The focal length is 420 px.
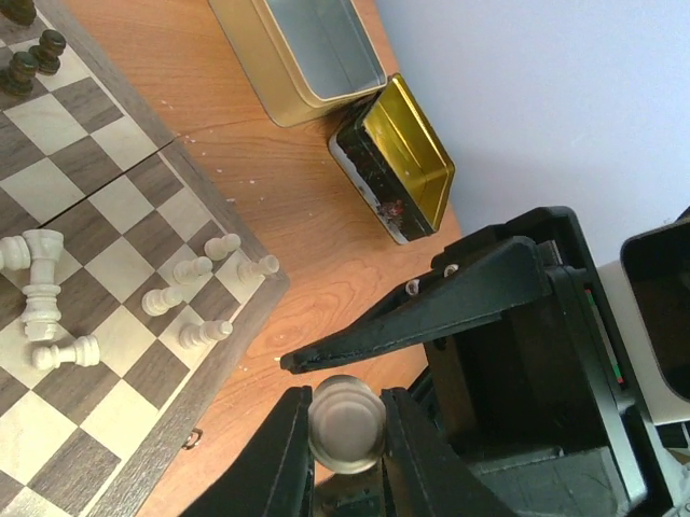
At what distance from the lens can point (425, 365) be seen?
1.751ft

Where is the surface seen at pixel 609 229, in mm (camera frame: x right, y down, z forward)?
(428, -48, 667)

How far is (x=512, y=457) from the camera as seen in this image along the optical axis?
11.5 centimetres

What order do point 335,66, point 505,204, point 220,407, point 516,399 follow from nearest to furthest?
point 516,399 → point 220,407 → point 335,66 → point 505,204

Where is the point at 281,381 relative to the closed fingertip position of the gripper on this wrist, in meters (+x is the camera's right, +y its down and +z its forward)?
(-0.051, 0.067, 0.258)

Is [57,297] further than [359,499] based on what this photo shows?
Yes

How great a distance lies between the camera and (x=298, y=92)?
0.400 metres

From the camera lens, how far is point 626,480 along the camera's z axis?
0.114 meters

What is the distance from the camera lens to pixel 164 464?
241 mm

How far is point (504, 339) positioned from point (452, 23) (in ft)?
2.367

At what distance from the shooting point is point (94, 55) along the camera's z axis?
274 millimetres

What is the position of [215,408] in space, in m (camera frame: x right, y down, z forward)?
(-0.091, 0.107, 0.300)

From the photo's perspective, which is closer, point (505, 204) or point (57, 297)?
point (57, 297)

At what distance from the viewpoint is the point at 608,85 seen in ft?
2.032

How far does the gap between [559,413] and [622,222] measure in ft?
2.146

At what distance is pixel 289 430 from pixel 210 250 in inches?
9.64

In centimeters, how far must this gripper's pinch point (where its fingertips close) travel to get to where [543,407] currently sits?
7.5

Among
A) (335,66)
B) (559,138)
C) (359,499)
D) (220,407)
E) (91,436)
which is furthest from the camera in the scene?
(559,138)

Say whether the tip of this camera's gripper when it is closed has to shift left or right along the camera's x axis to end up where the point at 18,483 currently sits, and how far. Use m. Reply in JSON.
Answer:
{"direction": "left", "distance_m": 0.149}

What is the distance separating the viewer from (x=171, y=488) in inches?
10.39

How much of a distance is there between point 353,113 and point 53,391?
0.421 meters

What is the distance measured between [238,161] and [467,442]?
311 mm

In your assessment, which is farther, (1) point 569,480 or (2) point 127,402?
(2) point 127,402

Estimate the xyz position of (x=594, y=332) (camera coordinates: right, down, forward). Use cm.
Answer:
(7.7, 2.2, 12.6)

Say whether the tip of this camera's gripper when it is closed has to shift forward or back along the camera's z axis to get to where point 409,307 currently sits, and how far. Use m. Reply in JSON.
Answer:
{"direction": "forward", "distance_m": 0.022}

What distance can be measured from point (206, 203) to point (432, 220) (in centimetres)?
33.3

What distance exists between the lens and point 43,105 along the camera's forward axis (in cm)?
24.2
